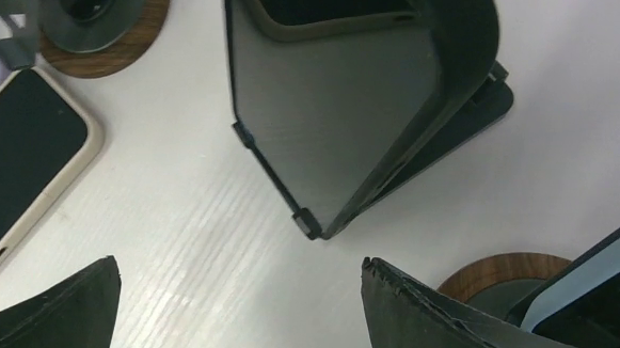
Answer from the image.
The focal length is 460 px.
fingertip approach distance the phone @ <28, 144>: 11.7 centimeters.
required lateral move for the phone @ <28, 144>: Left.
